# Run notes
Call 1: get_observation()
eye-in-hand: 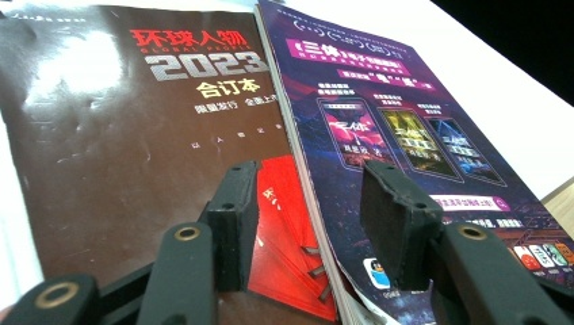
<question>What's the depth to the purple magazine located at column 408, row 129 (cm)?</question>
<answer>20.0 centimetres</answer>
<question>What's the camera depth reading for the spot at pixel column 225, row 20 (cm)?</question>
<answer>23.4 centimetres</answer>
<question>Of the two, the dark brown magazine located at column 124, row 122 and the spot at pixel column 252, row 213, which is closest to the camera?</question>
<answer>The spot at pixel column 252, row 213</answer>
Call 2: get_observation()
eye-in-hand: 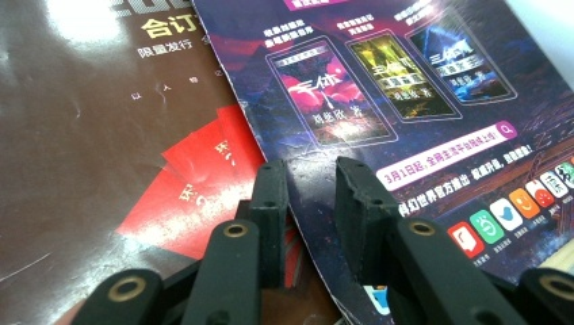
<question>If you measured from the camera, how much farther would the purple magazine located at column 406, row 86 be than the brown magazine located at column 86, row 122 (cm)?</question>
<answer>3.4 centimetres</answer>
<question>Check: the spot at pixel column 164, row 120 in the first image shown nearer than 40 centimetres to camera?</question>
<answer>Yes</answer>
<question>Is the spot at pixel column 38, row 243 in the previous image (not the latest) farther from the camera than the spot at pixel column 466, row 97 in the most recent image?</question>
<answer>No</answer>
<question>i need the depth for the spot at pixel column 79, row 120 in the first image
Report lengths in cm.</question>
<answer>13.0 centimetres</answer>
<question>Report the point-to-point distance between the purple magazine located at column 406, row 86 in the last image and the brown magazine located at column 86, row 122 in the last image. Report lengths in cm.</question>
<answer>14.3 centimetres</answer>
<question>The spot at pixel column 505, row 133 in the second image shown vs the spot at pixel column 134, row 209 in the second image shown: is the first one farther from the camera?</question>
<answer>Yes</answer>
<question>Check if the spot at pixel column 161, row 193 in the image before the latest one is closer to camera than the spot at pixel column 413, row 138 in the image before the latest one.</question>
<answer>Yes</answer>
